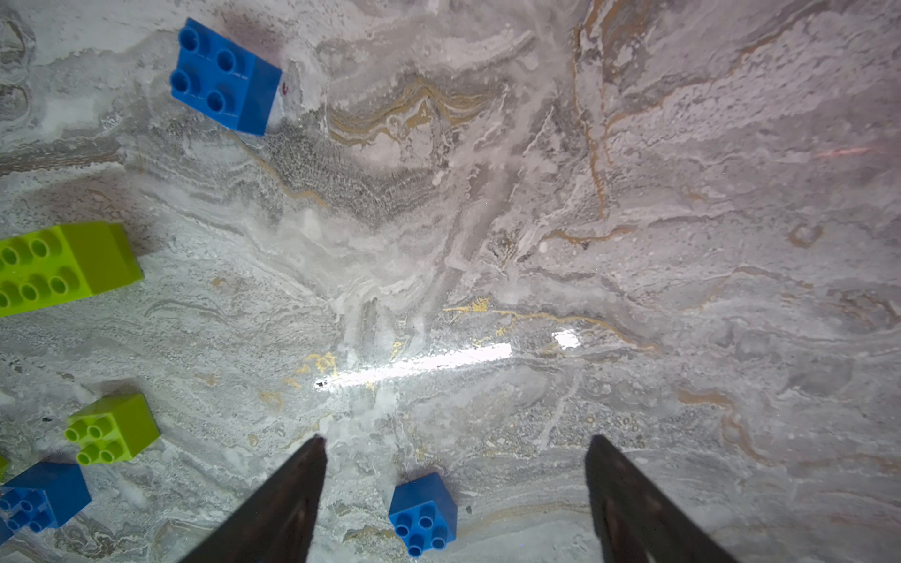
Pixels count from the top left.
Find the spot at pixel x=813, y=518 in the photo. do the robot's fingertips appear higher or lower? higher
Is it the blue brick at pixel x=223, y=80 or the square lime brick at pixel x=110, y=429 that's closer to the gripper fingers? the blue brick
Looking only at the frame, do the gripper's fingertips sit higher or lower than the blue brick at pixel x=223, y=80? lower
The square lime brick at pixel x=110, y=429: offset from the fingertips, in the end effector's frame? left by 206 mm, down by 75 mm, forward by 67 mm
